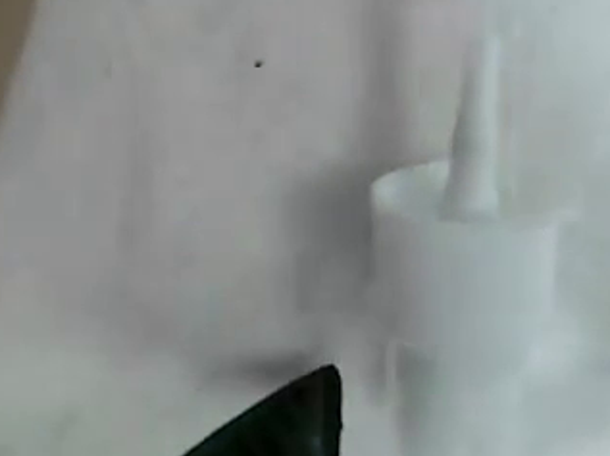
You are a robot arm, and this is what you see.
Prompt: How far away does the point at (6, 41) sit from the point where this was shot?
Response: 11.1cm

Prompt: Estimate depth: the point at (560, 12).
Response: 10.7cm

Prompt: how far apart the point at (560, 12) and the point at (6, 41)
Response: 6.7cm

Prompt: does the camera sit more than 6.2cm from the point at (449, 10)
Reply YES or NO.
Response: YES

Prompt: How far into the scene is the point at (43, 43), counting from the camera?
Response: 11.3cm

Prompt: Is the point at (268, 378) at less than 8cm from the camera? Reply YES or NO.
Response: NO

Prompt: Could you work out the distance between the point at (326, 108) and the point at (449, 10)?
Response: 1.9cm

